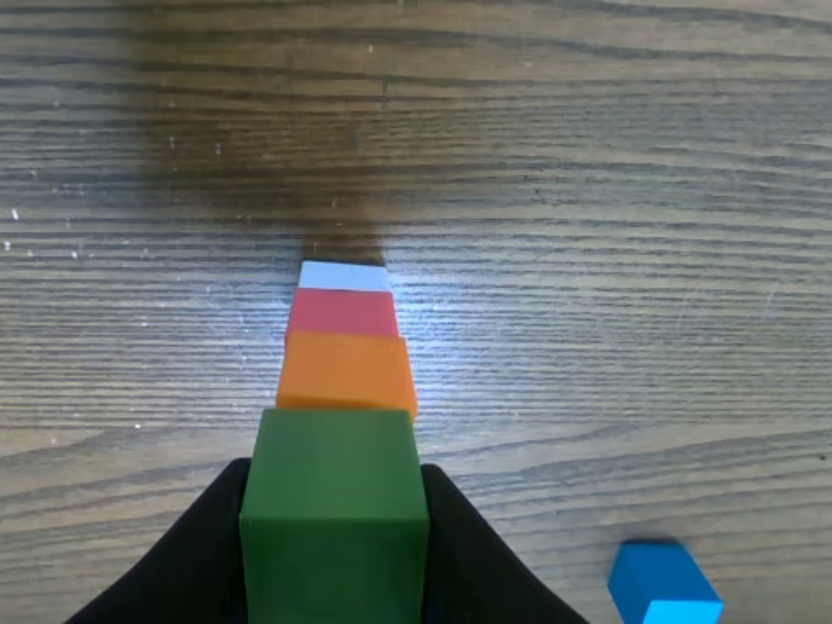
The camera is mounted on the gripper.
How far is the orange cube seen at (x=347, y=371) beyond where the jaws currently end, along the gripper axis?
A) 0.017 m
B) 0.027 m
B) 0.027 m
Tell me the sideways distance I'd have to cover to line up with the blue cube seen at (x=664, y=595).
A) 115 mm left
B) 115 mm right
B) 115 mm right
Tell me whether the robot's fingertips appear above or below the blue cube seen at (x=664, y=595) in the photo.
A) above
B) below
A) above
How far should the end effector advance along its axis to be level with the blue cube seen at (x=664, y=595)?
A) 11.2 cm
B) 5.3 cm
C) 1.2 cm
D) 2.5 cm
B) 5.3 cm
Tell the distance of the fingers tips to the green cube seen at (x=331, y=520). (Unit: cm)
1.7 cm
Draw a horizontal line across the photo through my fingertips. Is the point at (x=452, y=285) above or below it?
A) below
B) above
B) above
